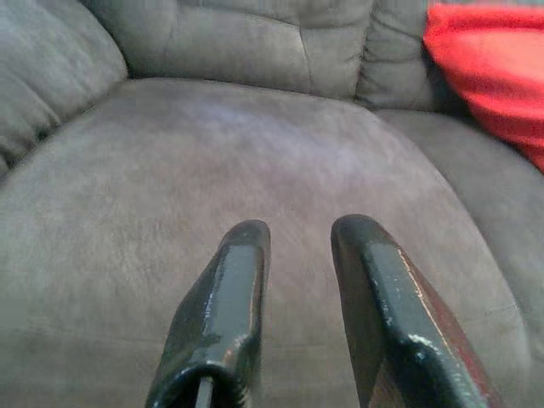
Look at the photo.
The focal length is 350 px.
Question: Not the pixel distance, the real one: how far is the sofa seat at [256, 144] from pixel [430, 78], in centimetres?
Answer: approx. 49.2 cm

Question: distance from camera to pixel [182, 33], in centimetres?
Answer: approx. 59.0 cm

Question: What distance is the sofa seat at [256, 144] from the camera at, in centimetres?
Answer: approx. 37.5 cm

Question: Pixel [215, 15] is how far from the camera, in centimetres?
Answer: approx. 59.6 cm

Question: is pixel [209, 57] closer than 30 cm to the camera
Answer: no

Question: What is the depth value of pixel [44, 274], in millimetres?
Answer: approx. 241 mm

